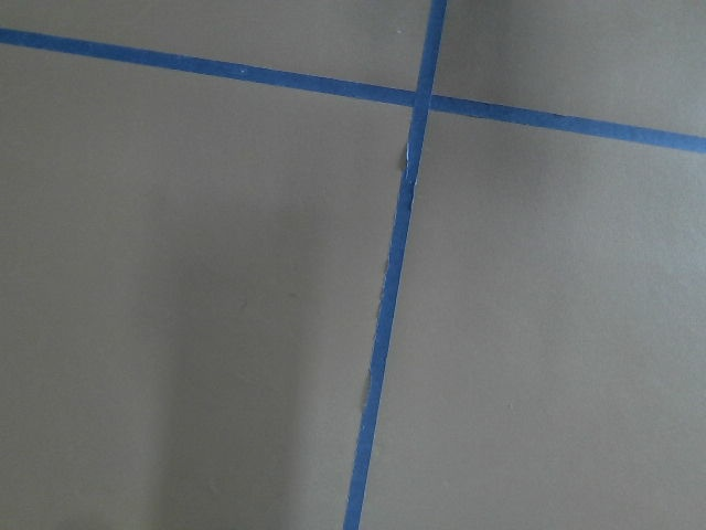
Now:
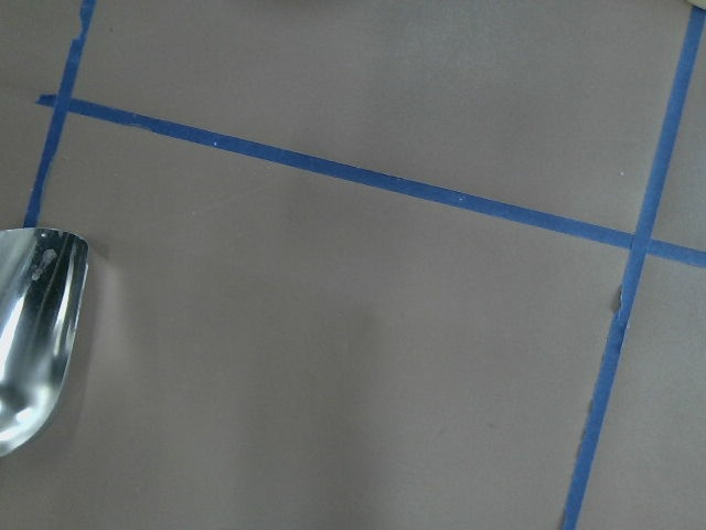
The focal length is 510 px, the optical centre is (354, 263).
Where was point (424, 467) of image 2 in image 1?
[230, 342]
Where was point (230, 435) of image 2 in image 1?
[34, 331]
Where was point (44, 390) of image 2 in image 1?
out of view
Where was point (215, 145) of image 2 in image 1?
out of view
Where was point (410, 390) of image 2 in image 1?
[210, 267]
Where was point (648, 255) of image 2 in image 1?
[430, 111]
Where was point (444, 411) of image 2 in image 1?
[244, 285]
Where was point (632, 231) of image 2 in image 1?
[413, 88]
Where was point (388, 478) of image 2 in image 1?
[196, 357]
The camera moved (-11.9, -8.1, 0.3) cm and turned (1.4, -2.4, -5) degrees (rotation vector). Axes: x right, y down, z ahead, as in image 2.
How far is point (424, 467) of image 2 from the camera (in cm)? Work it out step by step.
In image 1: (230, 342)
Lens distortion: small
With the camera's turn undone = (230, 342) rotated by (-1.4, 2.4, 5) degrees = (245, 344)
Disparity in x = 245 − 424 = -179 px
Pixels from centre = 245 − 354 = -109 px
Depth = (focal length × move right − pixels from centre × move ahead) ÷ disparity = (510 × (-11.9) − (-109) × 0.3) ÷ (-179) = (-6069 − (-32.7)) ÷ (-179) = -6036.3 ÷ (-179) = 33.7 cm
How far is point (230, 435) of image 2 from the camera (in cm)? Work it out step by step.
In image 1: (34, 331)
Lens distortion: small
With the camera's turn undone = (34, 331) rotated by (-1.4, 2.4, 5) degrees = (57, 315)
Disparity in x = 57 − 230 = -173 px
Pixels from centre = 57 − 354 = -297 px
Depth = (focal length × move right − pixels from centre × move ahead) ÷ disparity = (510 × (-11.9) − (-297) × 0.3) ÷ (-173) = (-6069 − (-89.1)) ÷ (-173) = -5979.9 ÷ (-173) = 34.6 cm
